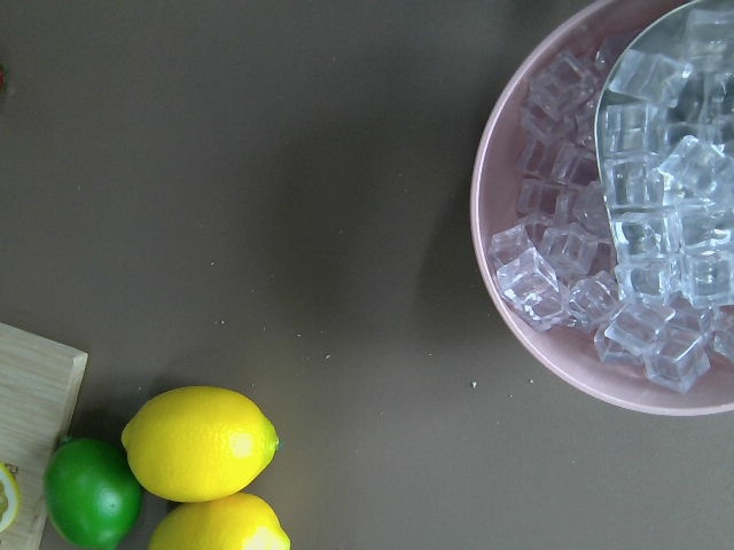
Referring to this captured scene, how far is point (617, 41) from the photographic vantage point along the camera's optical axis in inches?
10.58

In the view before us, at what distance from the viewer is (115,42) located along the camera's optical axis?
1.123 ft

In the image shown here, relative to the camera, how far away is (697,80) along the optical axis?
9.63 inches

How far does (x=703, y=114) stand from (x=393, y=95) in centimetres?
17.1

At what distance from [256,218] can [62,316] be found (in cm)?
15.0

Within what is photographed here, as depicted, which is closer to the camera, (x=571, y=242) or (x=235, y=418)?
(x=571, y=242)

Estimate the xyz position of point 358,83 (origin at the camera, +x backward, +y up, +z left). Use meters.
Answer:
(-0.338, 0.121, 0.006)

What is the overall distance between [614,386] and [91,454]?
0.309 m

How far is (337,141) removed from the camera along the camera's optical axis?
342 mm

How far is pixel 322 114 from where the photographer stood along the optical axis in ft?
1.117

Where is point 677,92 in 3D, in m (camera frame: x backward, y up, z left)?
(-0.246, 0.085, -0.144)

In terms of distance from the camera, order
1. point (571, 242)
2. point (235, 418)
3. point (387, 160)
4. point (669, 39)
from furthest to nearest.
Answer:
1. point (387, 160)
2. point (235, 418)
3. point (571, 242)
4. point (669, 39)

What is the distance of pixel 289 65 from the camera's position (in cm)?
33.9

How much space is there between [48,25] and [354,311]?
27.3cm

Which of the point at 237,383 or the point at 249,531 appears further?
the point at 237,383

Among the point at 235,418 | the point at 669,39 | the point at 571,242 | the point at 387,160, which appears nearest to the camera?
the point at 669,39

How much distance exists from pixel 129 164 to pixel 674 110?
31.8 centimetres

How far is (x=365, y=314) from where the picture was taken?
350 millimetres

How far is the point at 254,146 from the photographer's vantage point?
0.344 m

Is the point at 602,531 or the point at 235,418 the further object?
the point at 602,531

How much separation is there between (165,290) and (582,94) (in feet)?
0.912

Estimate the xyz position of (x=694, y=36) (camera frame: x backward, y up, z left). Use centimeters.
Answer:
(-23.7, 10.7, -14.6)

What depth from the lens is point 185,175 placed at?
0.348 m
